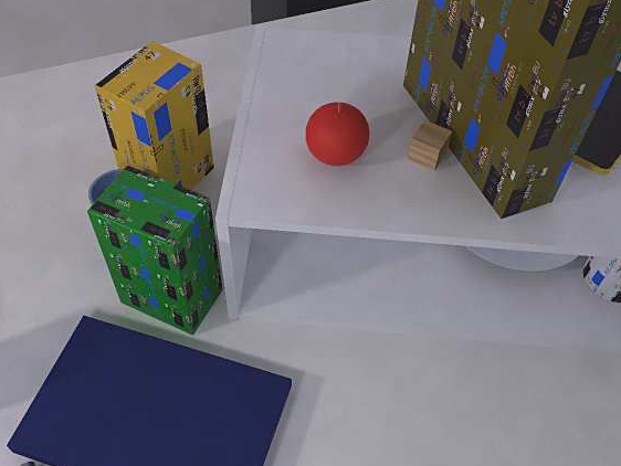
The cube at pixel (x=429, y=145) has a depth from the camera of 64.0 centimetres.
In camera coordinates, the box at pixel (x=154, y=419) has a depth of 66.6 centimetres.
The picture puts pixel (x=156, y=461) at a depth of 64.1 centimetres.
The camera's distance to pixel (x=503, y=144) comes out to 58.6 centimetres.
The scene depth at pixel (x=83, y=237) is 82.1 centimetres.
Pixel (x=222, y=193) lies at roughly 63.4 centimetres from the camera.
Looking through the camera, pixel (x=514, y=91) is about 55.0 centimetres away.
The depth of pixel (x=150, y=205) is 64.2 centimetres.
